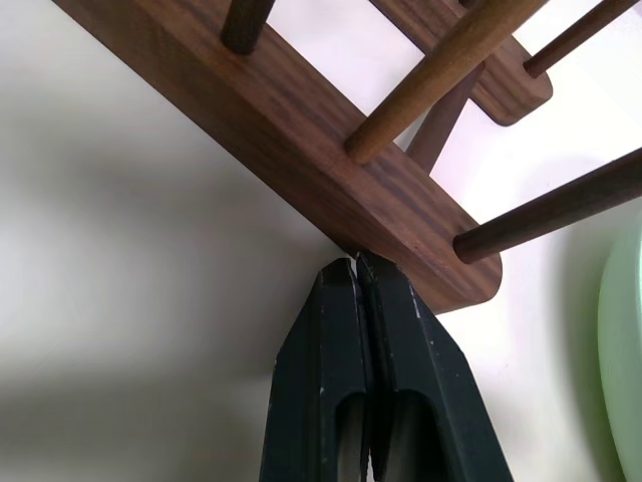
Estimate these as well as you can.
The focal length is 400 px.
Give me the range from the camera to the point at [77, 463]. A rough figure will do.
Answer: 67 millimeters
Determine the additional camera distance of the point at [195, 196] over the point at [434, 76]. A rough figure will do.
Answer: 22 millimeters
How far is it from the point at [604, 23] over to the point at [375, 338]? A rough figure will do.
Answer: 150 millimeters
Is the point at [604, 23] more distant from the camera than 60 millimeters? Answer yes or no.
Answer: Yes
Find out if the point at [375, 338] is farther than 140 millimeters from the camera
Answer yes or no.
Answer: No
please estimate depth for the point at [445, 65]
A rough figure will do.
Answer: 68 millimeters
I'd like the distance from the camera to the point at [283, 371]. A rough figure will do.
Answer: 64 millimeters
